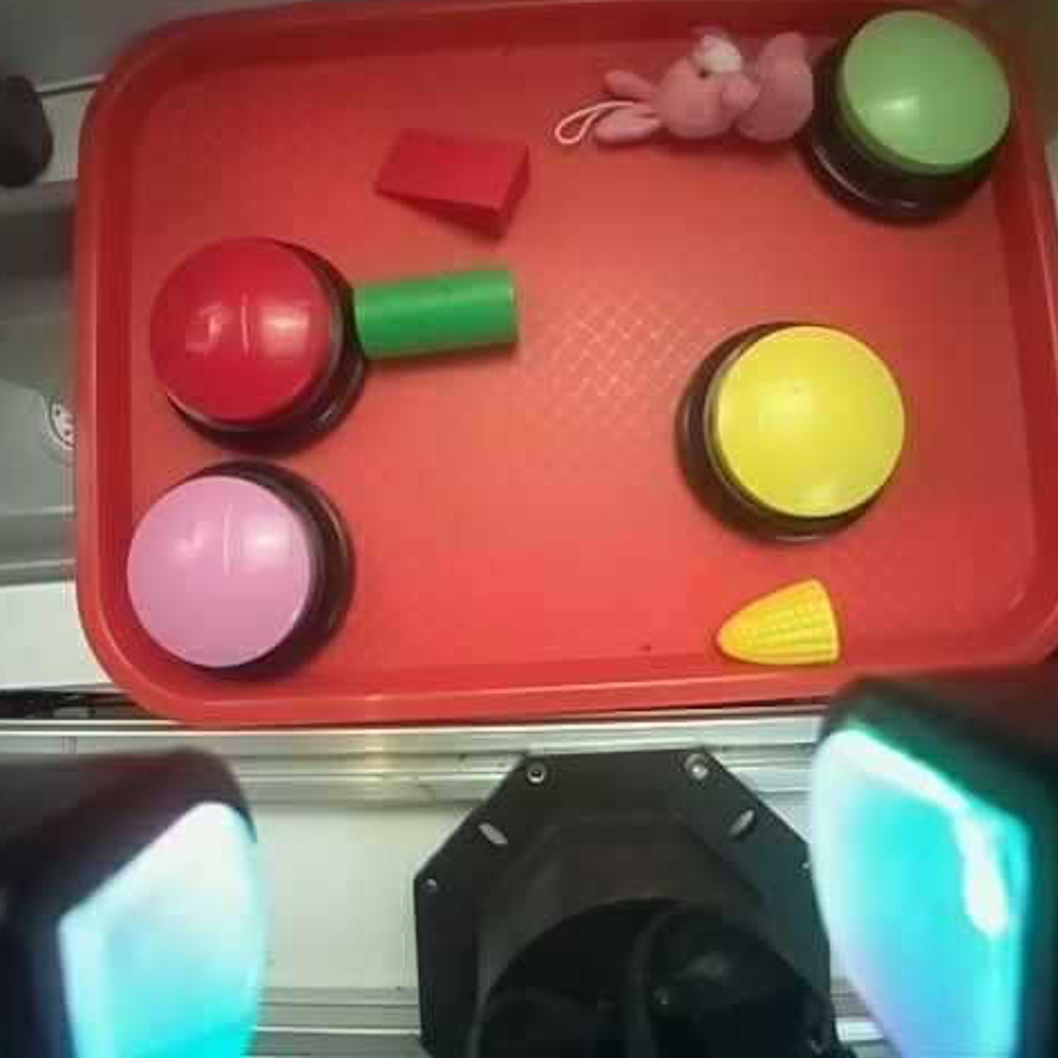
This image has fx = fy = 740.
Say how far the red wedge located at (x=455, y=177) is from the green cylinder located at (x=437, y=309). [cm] 5.8 cm.
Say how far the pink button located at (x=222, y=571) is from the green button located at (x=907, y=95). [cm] 31.9 cm.
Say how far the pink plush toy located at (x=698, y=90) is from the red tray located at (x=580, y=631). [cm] 21.8 cm.
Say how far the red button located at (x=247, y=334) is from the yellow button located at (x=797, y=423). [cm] 20.4 cm.
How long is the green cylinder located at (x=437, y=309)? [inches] 2.4 in.
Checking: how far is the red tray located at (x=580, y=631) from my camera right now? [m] 0.296 m.
